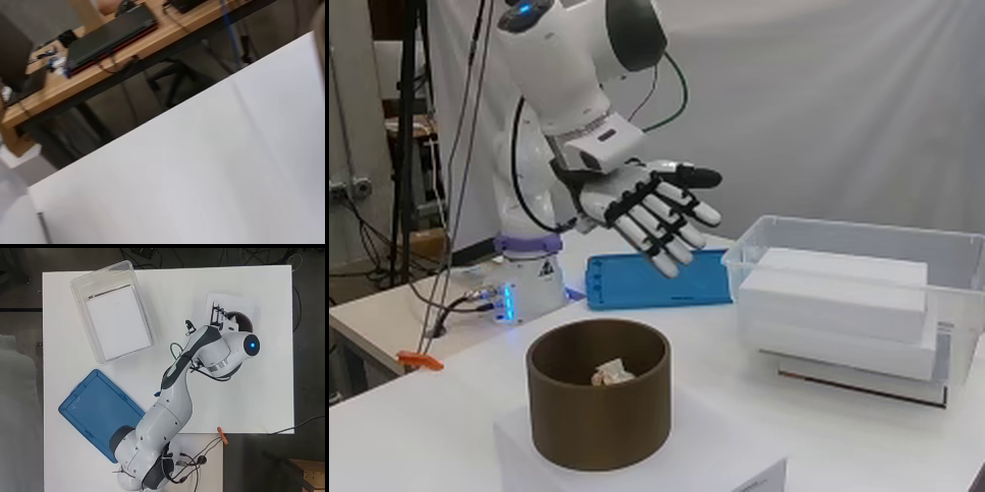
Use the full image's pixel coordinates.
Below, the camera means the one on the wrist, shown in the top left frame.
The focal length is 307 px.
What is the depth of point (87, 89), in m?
1.003
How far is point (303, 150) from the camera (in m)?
0.380
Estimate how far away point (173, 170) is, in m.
0.450
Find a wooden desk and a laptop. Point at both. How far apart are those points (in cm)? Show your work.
Wooden desk: pixel (137, 48), depth: about 95.6 cm
Laptop: pixel (109, 35), depth: about 104.2 cm
Offset across the image: about 12.1 cm
Depth offset = 104.2 - 95.6 = 8.6 cm
Straight-line distance = sqrt(offset across the image^2 + depth offset^2) = sqrt(12.1^2 + 8.6^2) = 14.8 cm
